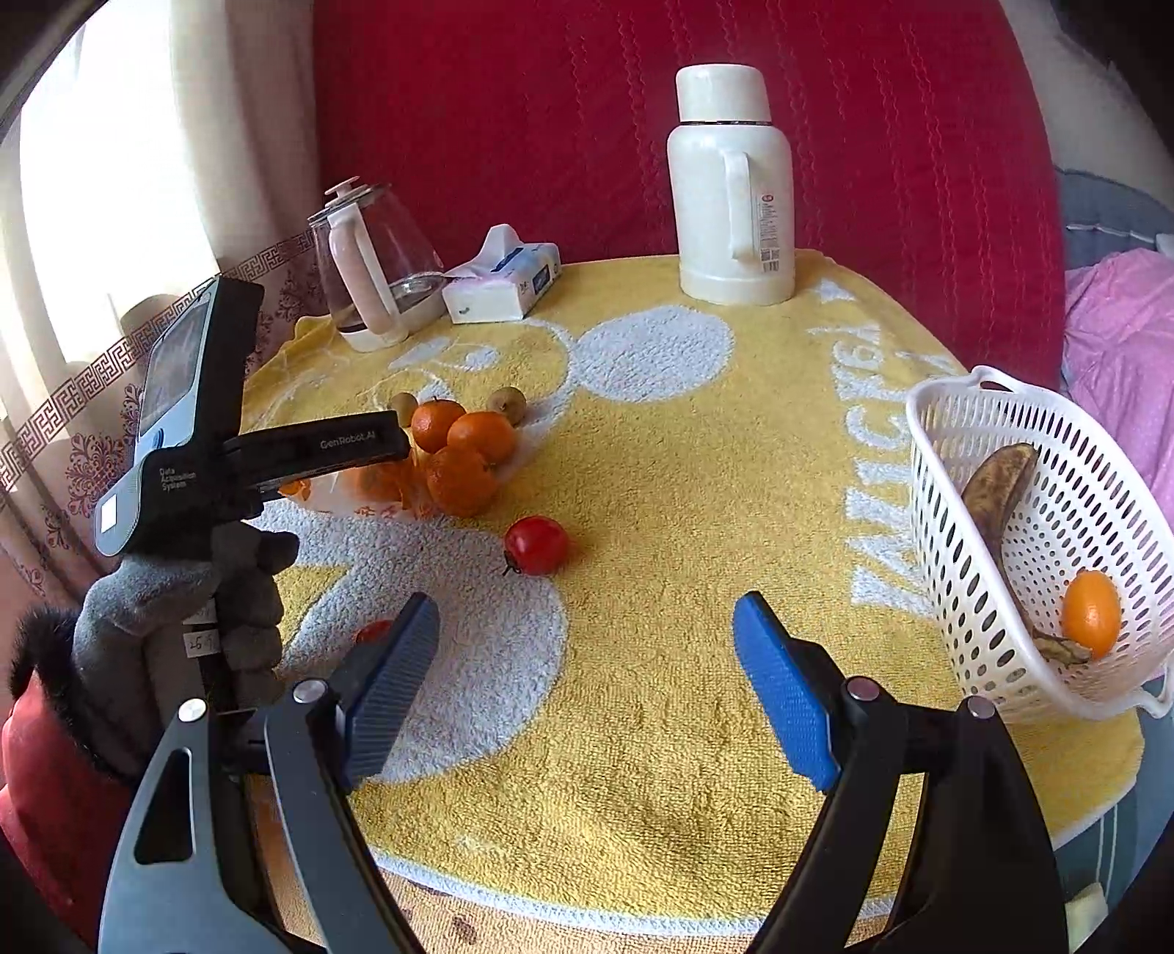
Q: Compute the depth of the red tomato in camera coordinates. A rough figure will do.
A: 8 inches.
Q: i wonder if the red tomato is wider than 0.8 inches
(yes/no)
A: Yes.
